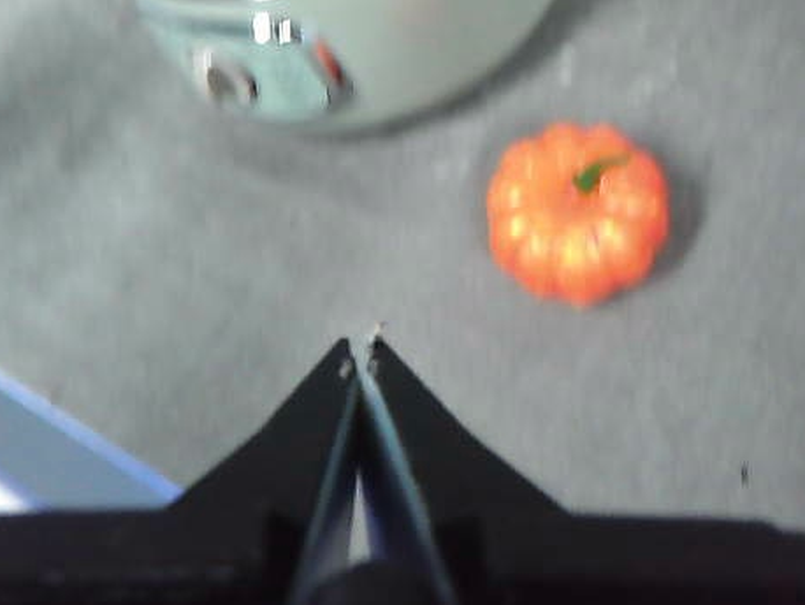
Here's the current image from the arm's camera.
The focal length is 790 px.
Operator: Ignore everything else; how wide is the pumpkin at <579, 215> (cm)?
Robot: 7.6 centimeters
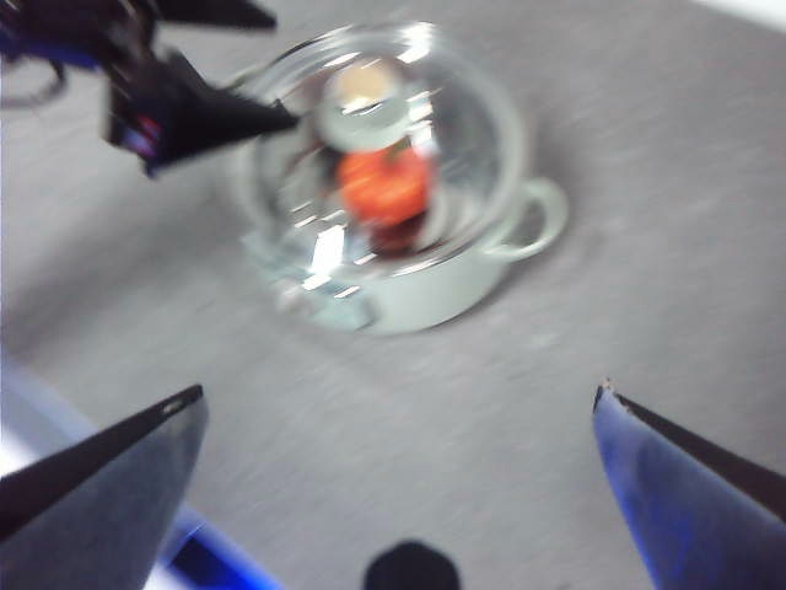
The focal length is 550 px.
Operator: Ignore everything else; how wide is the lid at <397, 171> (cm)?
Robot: 22.2 centimeters
